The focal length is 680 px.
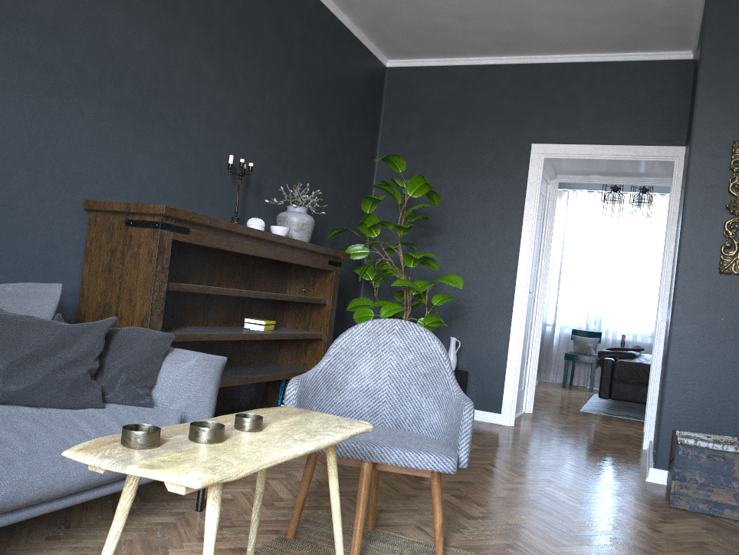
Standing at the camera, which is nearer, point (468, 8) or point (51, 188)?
point (51, 188)

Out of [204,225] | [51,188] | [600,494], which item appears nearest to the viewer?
[51,188]

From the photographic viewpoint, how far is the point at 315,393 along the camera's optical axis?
8.02 ft

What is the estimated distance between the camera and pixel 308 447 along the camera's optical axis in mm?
1454

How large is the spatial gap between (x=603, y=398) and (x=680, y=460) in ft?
11.5

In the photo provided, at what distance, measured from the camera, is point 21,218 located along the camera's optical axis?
2774 millimetres

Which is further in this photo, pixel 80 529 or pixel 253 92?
pixel 253 92

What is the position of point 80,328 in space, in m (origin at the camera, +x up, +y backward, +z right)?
(-0.17, -2.23, -0.95)

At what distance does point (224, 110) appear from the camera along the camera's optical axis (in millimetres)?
3968

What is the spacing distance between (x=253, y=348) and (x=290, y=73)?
1.85 meters

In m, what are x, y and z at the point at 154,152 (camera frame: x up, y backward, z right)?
(0.63, -3.46, -1.09)

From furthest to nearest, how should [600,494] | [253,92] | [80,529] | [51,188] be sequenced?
1. [253,92]
2. [600,494]
3. [51,188]
4. [80,529]

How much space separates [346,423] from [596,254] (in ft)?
28.0

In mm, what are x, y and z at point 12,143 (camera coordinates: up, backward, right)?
(527, -2711, -1412)

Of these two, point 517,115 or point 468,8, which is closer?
point 468,8

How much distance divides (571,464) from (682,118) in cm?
276

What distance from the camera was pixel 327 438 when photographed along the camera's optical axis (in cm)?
156

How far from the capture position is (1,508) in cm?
167

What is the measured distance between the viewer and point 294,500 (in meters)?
2.84

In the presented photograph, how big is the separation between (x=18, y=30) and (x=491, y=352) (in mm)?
4030

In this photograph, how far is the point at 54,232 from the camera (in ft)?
9.62

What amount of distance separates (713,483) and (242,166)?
9.87ft

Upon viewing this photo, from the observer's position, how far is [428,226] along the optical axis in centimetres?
583
